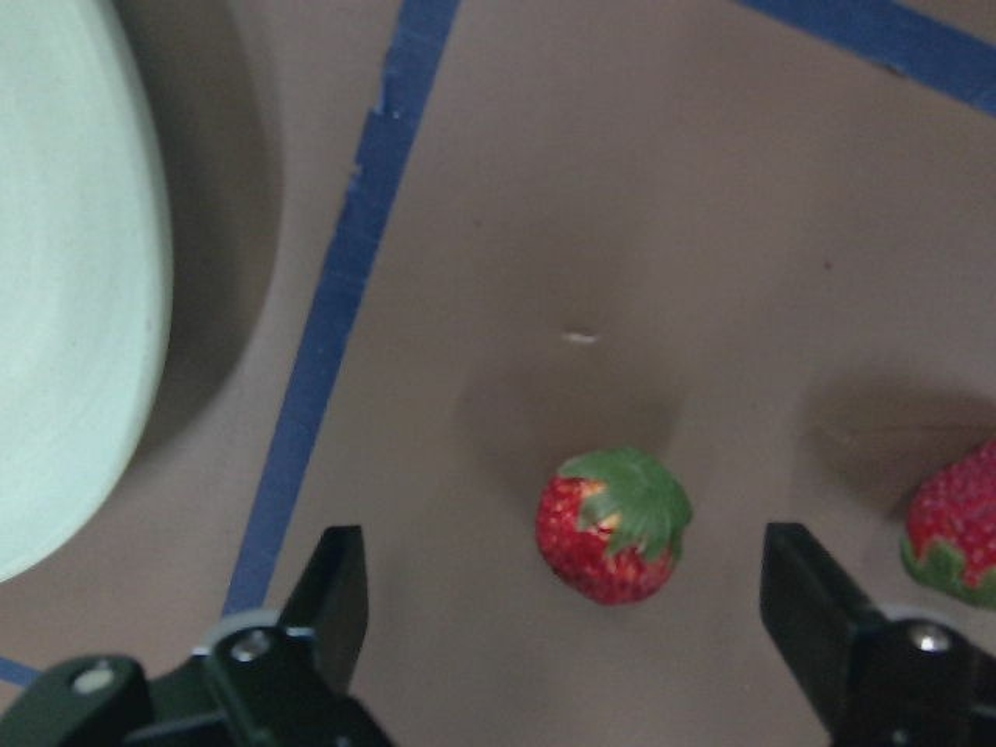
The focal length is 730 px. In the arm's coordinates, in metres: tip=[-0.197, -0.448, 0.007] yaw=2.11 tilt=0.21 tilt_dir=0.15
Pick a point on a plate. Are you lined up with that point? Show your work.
Plate: pixel (84, 217)
Where the gripper would land: (562, 547)
Offset right in the image ≈ -0.095 m
Offset up in the image ≈ 0.072 m
Image right, in the arm's axes = (cos(yaw), sin(yaw)) = (cos(2.11), sin(2.11)) = (-0.513, 0.858)
Image up, in the arm's axes = (-sin(yaw), cos(yaw)) = (-0.858, -0.513)
Move = offset right · image right + offset up · image up = -0.095 · (-0.513, 0.858) + 0.072 · (-0.858, -0.513) = (-0.013, -0.118) m
Target = tip + move = (-0.197, -0.448) + (-0.013, -0.118) = (-0.210, -0.566) m
Length of the move = √((-0.013)² + (-0.118)²) = 0.119 m
Lined up (within 0.02 m)? 0.119 ≥ 0.02, so no
